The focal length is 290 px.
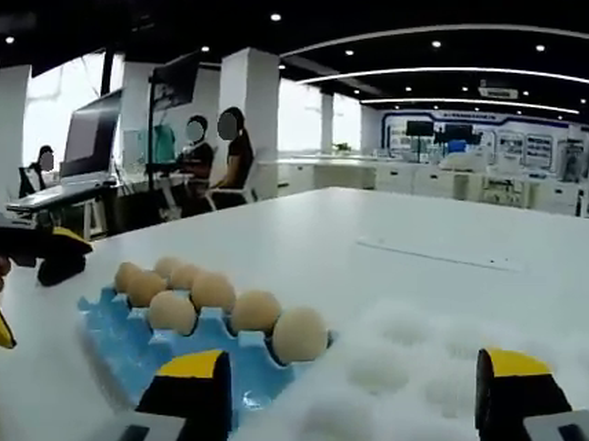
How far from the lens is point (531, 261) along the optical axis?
14.30 inches

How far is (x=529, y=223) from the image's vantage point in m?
0.609

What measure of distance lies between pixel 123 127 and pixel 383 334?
4992 millimetres

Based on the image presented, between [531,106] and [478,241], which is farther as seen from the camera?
[531,106]

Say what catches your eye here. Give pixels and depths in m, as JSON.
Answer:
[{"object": "white tray", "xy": [458, 386], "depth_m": 0.134}]

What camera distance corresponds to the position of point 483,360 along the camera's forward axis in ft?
0.271

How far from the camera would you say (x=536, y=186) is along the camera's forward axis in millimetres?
1921

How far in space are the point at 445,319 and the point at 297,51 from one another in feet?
16.827

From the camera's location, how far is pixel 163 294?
0.219 meters

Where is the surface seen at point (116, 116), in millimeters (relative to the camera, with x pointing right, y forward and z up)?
(-499, 647, 273)

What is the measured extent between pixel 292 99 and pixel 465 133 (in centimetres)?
359.8

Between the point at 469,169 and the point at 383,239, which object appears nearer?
the point at 383,239

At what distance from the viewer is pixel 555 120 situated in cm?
421.2

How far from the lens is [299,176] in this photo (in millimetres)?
3535

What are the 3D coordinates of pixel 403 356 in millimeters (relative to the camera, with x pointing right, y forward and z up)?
(71, 172, -94)

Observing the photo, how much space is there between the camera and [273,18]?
301.0 centimetres

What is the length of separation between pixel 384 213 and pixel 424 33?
429.9cm

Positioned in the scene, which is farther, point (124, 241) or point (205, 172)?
point (205, 172)
